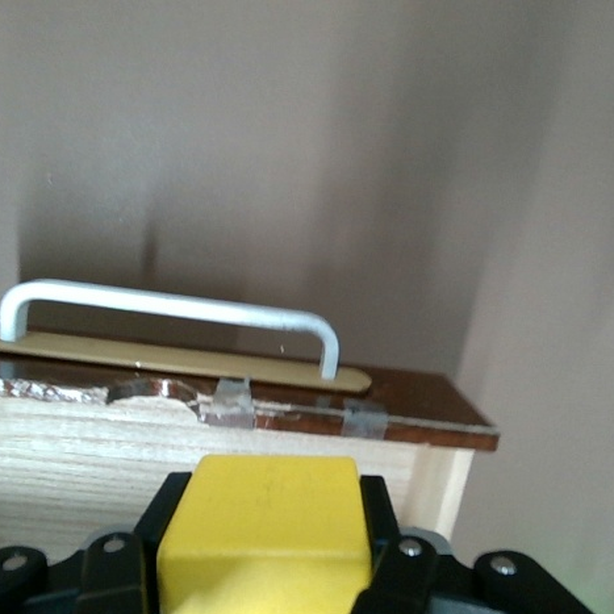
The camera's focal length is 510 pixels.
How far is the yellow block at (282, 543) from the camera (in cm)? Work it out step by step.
Physical size: about 4.9 cm
Endpoints: (161, 543), (367, 543)
Size in pixels = 367 - 161 = 206 px
Depth = focal length * physical size / size in pixels = 510 * 4.9 / 206 = 12.1 cm
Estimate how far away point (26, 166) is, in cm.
36.5
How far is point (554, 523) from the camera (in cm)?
50.3
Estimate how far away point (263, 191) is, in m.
0.38
